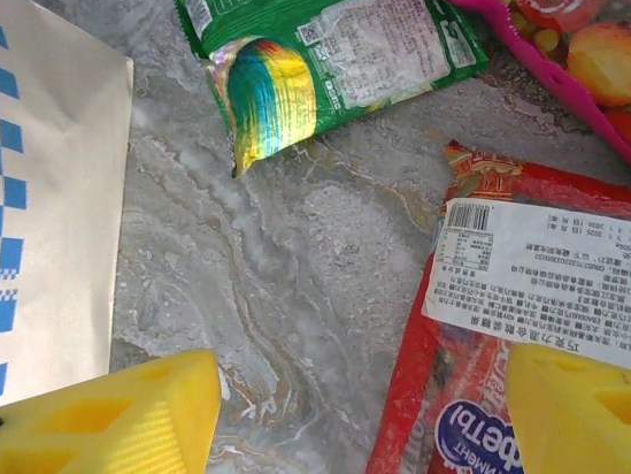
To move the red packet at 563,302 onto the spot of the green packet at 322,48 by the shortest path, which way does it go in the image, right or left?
left
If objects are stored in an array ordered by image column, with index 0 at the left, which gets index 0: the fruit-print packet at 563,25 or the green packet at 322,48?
the green packet
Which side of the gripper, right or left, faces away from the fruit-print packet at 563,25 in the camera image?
left
